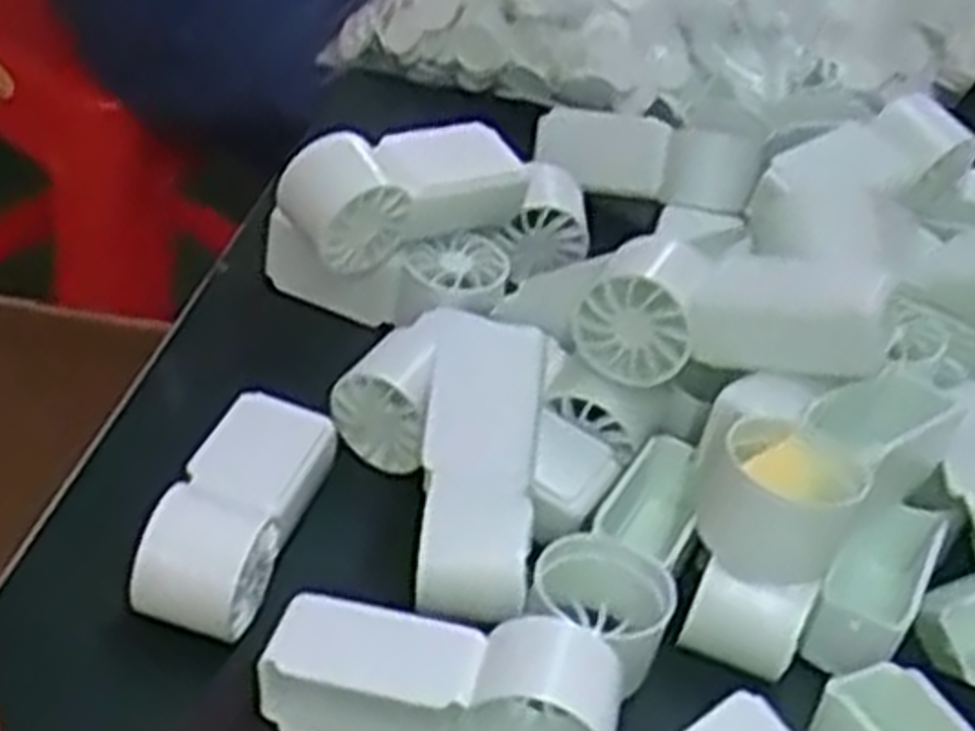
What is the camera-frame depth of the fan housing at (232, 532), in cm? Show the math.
Edges: (286, 400), (172, 624)
Physical span across the line of sight ~ 7.9 cm
Span in the image = sqrt((286 - 172)**2 + (624 - 400)**2) = 251 px
Focal length ~ 1390 px
Depth = focal length * physical span / span in the image = 1390 * 7.9 / 251 = 43.7 cm
